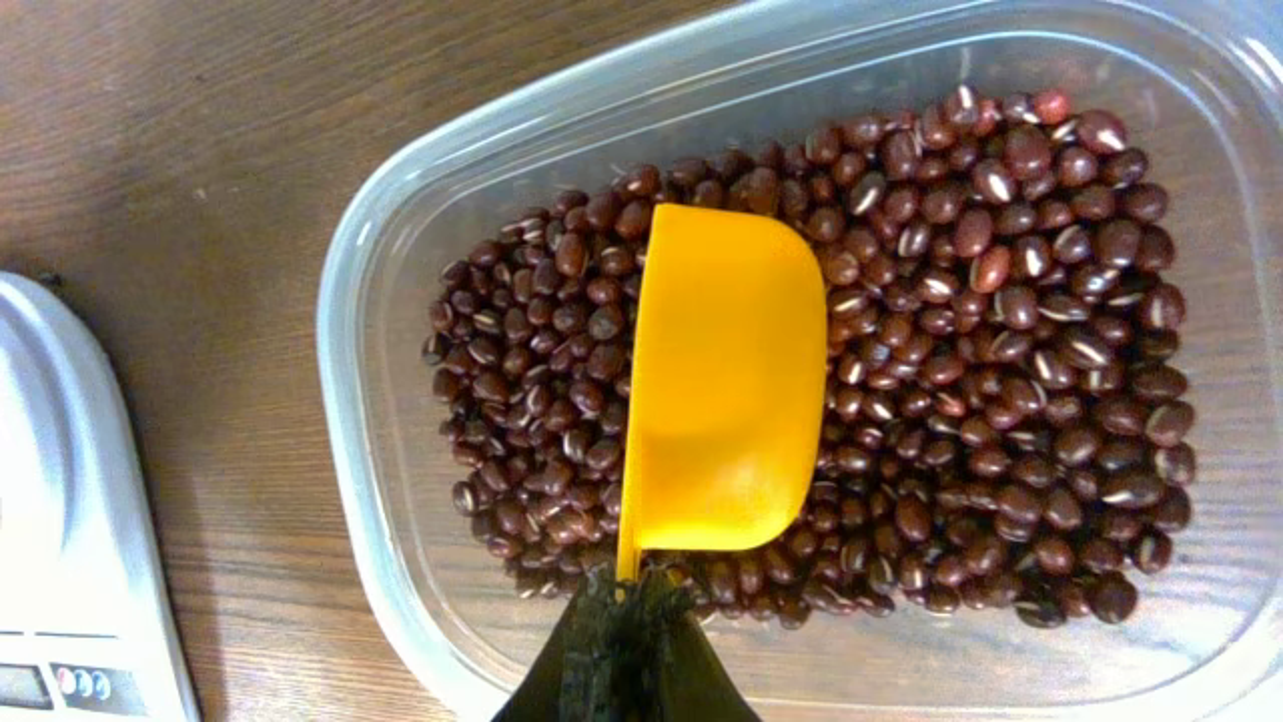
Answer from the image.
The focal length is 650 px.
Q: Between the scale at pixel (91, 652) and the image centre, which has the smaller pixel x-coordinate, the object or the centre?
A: the object
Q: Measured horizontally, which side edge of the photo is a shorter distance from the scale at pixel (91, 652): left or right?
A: left
